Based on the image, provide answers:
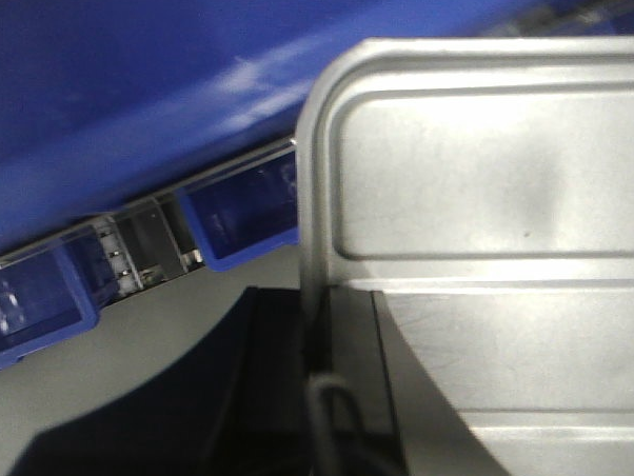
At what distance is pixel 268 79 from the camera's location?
139 mm

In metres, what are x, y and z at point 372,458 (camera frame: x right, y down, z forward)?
(0.006, 0.026, 0.062)

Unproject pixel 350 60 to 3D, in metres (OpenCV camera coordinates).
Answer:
(0.007, -0.036, 0.103)

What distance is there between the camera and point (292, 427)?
7.4cm

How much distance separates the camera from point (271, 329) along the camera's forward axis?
96 millimetres

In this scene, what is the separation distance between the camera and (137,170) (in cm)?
14.0

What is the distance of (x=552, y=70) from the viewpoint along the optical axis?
11.0 cm

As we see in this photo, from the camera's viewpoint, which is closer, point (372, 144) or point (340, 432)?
point (340, 432)

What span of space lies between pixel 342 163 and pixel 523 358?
75 mm

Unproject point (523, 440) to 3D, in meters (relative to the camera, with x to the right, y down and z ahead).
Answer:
(0.055, 0.054, 0.144)

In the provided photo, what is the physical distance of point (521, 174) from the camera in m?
0.119

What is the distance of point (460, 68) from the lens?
10.9cm

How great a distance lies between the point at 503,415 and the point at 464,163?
7.3 centimetres

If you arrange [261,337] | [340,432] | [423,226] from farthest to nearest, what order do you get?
1. [423,226]
2. [261,337]
3. [340,432]

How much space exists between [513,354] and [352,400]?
0.086 m

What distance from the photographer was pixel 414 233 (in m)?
0.122

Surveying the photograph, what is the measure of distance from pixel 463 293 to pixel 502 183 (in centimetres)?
3.3

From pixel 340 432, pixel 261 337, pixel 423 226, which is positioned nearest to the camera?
pixel 340 432

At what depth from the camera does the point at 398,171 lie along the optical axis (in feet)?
0.382

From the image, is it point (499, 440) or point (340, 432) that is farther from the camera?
point (499, 440)

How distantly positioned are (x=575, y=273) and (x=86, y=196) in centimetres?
13.3

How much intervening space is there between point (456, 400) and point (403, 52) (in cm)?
9.0

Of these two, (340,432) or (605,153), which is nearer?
(340,432)
